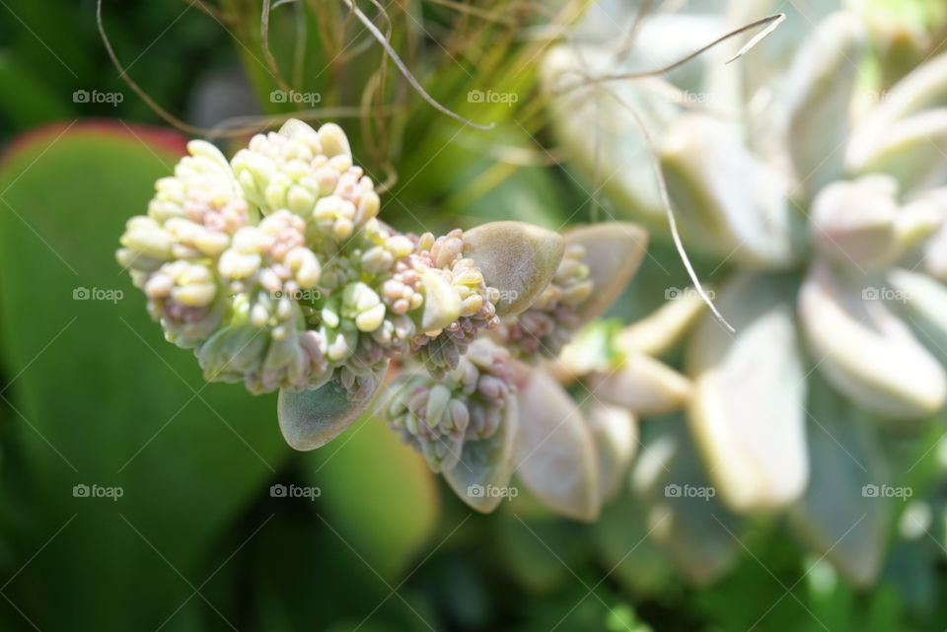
Tell me the width of the flower bud cluster located at (298, 269) in the real world. Use a full sentence.
Answer:
The width of the flower bud cluster located at (298, 269) is 42 mm.
width check, the thick fleshy leaf located at (752, 395) vs 40 mm: is it wider
Answer:
No
As seen in the photo, which lies farther from the camera: the flower bud cluster located at (298, 269) or the thick fleshy leaf located at (752, 395)? Use a full sentence.
Answer:
Of the two, the flower bud cluster located at (298, 269) and the thick fleshy leaf located at (752, 395), the farther is the thick fleshy leaf.
Measure how far the thick fleshy leaf located at (752, 395) and the flower bud cluster located at (298, 269) are from each other. Use a full sentence.
Answer:
The Euclidean distance from the thick fleshy leaf located at (752, 395) to the flower bud cluster located at (298, 269) measures 151 mm.
